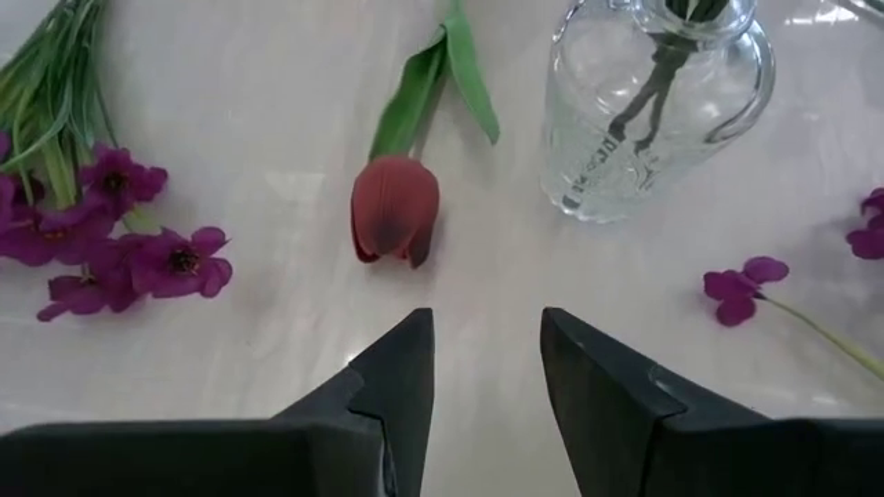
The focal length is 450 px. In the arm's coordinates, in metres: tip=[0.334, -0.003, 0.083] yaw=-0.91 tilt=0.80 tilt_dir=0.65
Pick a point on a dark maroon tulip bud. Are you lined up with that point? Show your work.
Dark maroon tulip bud: at (397, 207)
Where the gripper would land, going straight down: (470, 386)
Offset right in the picture ≈ -0.029 m
Offset up in the picture ≈ 0.067 m
Picture right, in the arm's axes = (cos(yaw), sin(yaw)) = (cos(-0.91), sin(-0.91)) = (0.614, -0.790)
Picture up, in the arm's axes = (-sin(yaw), cos(yaw)) = (0.790, 0.614)
Move = offset right * picture right + offset up * picture up = -0.029 * (0.614, -0.790) + 0.067 * (0.790, 0.614) = (0.035, 0.064) m
New position = tip + move = (0.334, -0.003) + (0.035, 0.064) = (0.369, 0.061) m
Distance to move = sqrt(0.035^2 + 0.064^2) = 0.073 m
Lined up (within 0.02 m)? 0.073 >= 0.02, so no
